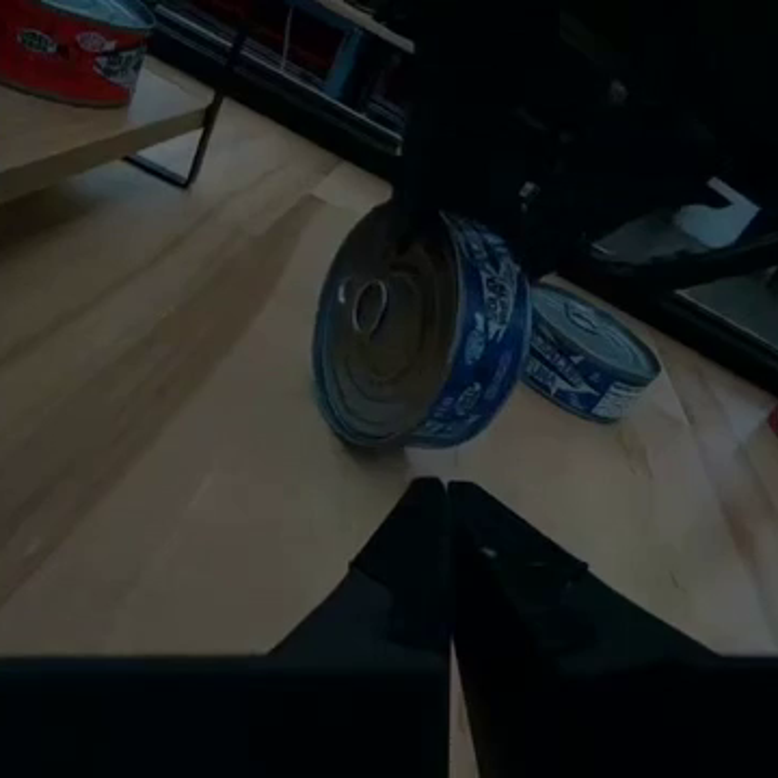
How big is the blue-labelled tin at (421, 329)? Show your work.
Real size ~ 7.2 cm
Edges: (404, 444), (439, 217)
Apparent size = sqrt((439 - 404)**2 + (444 - 217)**2) = 230 px
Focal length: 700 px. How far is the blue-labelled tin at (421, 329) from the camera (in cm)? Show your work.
Distance = focal length * real size / apparent size = 700 * 7.2 / 230 = 21.9 cm
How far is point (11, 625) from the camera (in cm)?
14.6
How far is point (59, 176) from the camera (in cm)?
23.7
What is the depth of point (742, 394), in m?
0.55
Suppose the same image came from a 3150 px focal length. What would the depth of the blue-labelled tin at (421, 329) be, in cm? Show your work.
Distance = focal length * real size / apparent size = 3150 * 7.2 / 230 = 98.6 cm
